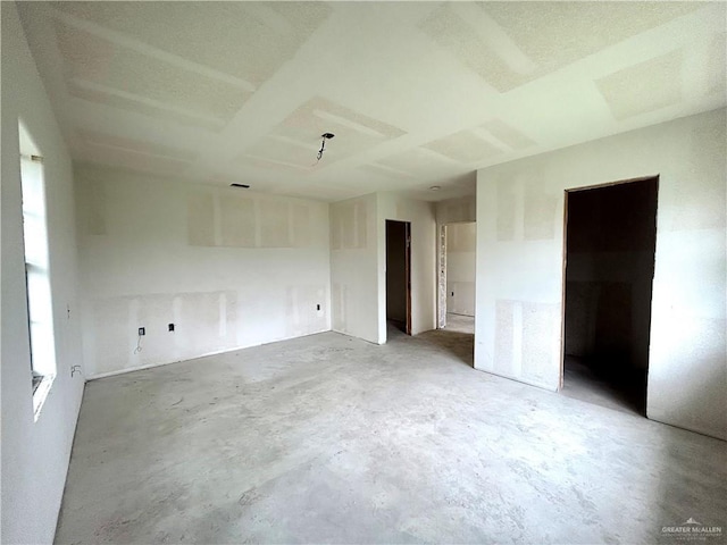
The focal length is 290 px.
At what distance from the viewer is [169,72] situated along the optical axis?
170 centimetres

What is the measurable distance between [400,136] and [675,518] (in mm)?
3076

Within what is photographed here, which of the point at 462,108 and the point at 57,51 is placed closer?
the point at 57,51

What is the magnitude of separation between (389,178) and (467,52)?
2496 millimetres

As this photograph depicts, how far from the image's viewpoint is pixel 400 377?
3.54 metres

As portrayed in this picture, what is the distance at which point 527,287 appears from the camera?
3289 mm

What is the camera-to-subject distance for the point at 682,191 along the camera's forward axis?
2.38 m

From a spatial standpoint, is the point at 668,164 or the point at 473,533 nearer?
the point at 473,533

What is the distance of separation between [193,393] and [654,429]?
4.30 meters

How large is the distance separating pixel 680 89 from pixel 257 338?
5.41 m

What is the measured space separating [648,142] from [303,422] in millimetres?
3824

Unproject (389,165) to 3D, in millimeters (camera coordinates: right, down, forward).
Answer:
(300, -1260, 3451)

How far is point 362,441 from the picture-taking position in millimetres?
2299

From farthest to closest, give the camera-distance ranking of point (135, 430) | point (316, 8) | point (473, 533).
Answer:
point (135, 430), point (473, 533), point (316, 8)

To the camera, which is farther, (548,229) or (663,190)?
(548,229)

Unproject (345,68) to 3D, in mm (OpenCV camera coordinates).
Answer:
(-101, -1168, 1684)

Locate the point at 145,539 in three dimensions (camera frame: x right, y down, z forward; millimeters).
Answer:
(-1116, 1372, 1508)

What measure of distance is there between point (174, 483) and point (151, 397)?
5.05ft

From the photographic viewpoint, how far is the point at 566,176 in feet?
9.76

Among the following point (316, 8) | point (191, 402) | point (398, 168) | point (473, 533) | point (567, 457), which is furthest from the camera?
point (398, 168)

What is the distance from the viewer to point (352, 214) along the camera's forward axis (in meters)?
5.29

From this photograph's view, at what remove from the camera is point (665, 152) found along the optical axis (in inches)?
96.3

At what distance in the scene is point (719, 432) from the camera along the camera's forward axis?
2.29 meters
